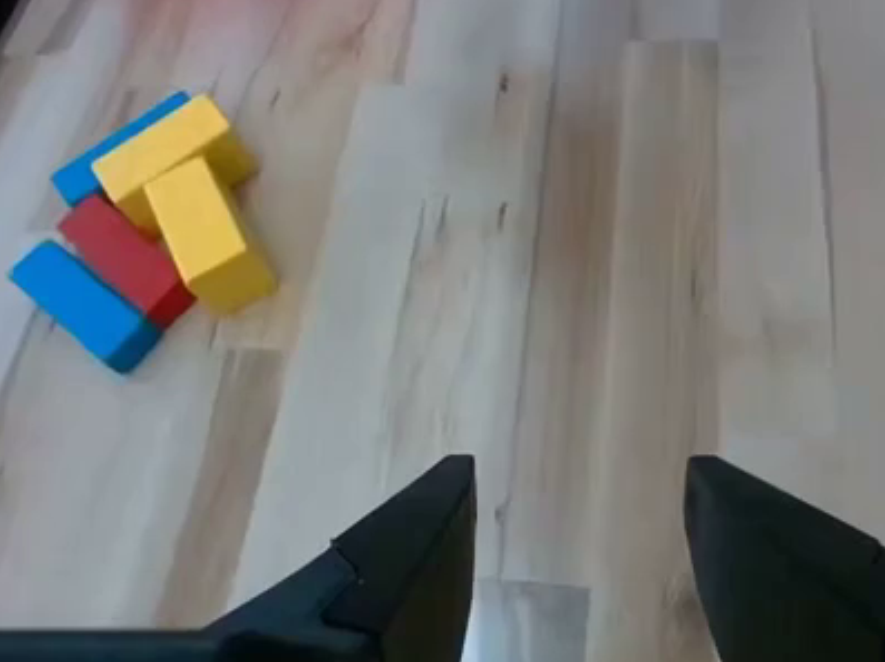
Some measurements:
Question: Does the blue block at (90,310) have a width larger than 5cm? Reply YES or NO.
Answer: NO

Question: Does the red block at (128,259) have a width larger than 5.5cm? Reply YES or NO.
Answer: NO

Question: Distance of the yellow block at (192,132) from the lens, in cm? Round it.
Answer: 33

Question: Find the depth of the red block at (128,259). In cm, please. Round it.
Answer: 32

Question: In three-dimensional space, how far apart are the yellow block at (192,132) and the red block at (128,259), in cm? Round it.
Answer: 6

